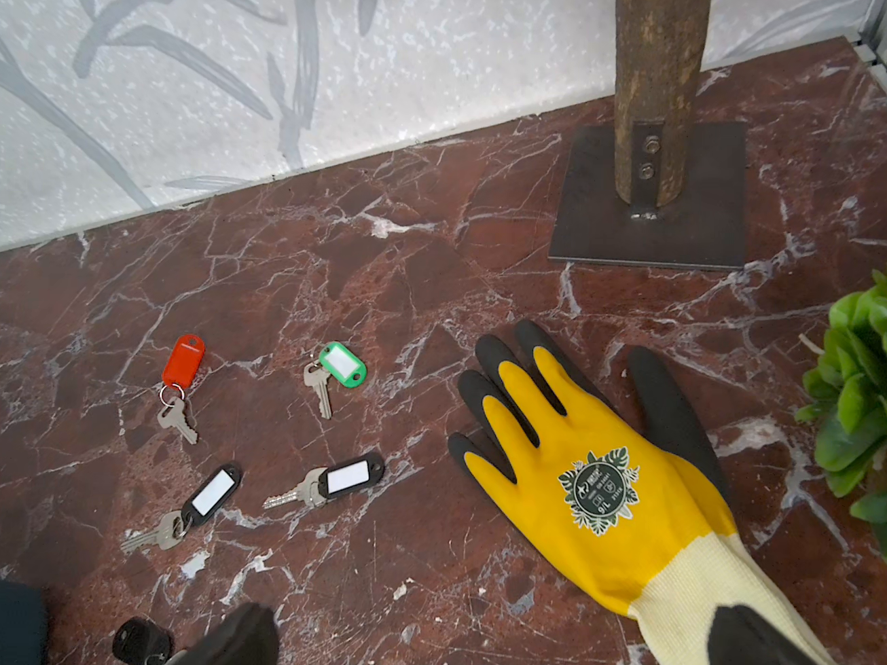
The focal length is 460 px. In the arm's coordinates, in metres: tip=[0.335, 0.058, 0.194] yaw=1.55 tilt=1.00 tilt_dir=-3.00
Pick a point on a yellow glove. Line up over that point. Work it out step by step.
Yellow glove: pixel (612, 498)
Spot straight below the gripper: (574, 635)
Gap right in the picture: about 0.029 m
Gap up in the picture: about 0.063 m
Picture right, in the arm's axes = (cos(yaw), sin(yaw)) = (cos(1.55), sin(1.55)) = (0.021, 1.000)
Picture up, in the arm's axes = (-sin(yaw), cos(yaw)) = (-1.000, 0.021)
Move = gap right * picture right + gap up * picture up = 0.029 * (0.021, 1.000) + 0.063 * (-1.000, 0.021) = (-0.062, 0.030) m
Target = tip + move = (0.335, 0.058) + (-0.062, 0.030) = (0.273, 0.088) m
Length of the move = sqrt((-0.062)^2 + 0.030^2) = 0.069 m
Lined up before the move (within 0.02 m)? 0.069 >= 0.02, so no
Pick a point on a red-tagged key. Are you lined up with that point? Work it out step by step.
Red-tagged key: pixel (186, 356)
Spot straight below the gripper: (574, 635)
Gap right in the picture: about -0.319 m
Gap up in the picture: about 0.195 m
Picture right, in the arm's axes = (cos(yaw), sin(yaw)) = (cos(1.55), sin(1.55)) = (0.021, 1.000)
Picture up, in the arm's axes = (-sin(yaw), cos(yaw)) = (-1.000, 0.021)
Move = gap right * picture right + gap up * picture up = -0.319 * (0.021, 1.000) + 0.195 * (-1.000, 0.021) = (-0.202, -0.315) m
Target = tip + move = (0.335, 0.058) + (-0.202, -0.315) = (0.133, -0.257) m
Length of the move = sqrt((-0.202)^2 + (-0.315)^2) = 0.374 m
Lined up (within 0.02 m)? 0.374 >= 0.02, so no
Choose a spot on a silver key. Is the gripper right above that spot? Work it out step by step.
Silver key: pixel (168, 532)
Spot straight below the gripper: (574, 635)
Gap right in the picture: about -0.291 m
Gap up in the picture: about 0.059 m
Picture right, in the arm's axes = (cos(yaw), sin(yaw)) = (cos(1.55), sin(1.55)) = (0.021, 1.000)
Picture up, in the arm's axes = (-sin(yaw), cos(yaw)) = (-1.000, 0.021)
Move = gap right * picture right + gap up * picture up = -0.291 * (0.021, 1.000) + 0.059 * (-1.000, 0.021) = (-0.065, -0.290) m
Target = tip + move = (0.335, 0.058) + (-0.065, -0.290) = (0.270, -0.232) m
Length of the move = sqrt((-0.065)^2 + (-0.290)^2) = 0.297 m
Lined up (within 0.02 m)? 0.297 >= 0.02, so no
